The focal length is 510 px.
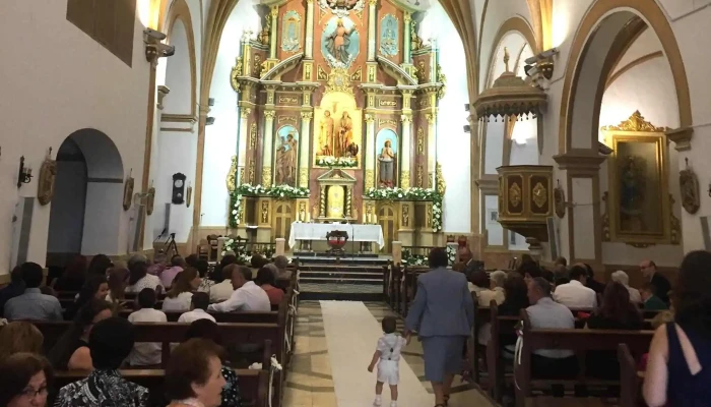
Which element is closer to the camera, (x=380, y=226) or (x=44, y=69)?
(x=44, y=69)

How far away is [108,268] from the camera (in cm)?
627

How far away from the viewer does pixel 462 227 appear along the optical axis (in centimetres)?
1862

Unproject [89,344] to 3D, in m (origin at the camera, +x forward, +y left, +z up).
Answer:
(2.28, 1.18, -0.63)

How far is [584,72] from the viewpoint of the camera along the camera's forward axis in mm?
9703

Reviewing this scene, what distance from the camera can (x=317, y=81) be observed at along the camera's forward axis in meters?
19.8

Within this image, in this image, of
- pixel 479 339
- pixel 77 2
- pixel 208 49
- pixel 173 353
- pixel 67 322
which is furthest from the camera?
pixel 208 49

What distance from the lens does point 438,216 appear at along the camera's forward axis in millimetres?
18781

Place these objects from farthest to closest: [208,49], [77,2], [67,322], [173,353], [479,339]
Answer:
[208,49]
[77,2]
[479,339]
[67,322]
[173,353]

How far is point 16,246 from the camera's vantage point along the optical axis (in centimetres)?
641

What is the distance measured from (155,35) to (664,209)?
11.6 metres

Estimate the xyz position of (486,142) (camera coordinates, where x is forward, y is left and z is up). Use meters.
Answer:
(15.80, -4.04, 1.87)

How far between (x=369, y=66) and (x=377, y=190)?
493 centimetres

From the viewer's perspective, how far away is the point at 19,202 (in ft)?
21.1

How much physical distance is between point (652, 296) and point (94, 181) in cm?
904

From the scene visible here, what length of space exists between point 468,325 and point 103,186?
24.8 ft

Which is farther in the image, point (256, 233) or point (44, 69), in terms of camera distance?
point (256, 233)

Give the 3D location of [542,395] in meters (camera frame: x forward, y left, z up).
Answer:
(4.37, -1.60, -1.64)

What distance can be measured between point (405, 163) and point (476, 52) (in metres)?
5.02

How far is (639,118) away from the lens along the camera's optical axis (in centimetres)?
1248

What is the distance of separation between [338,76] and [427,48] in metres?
3.60

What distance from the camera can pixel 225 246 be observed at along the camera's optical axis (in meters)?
16.5
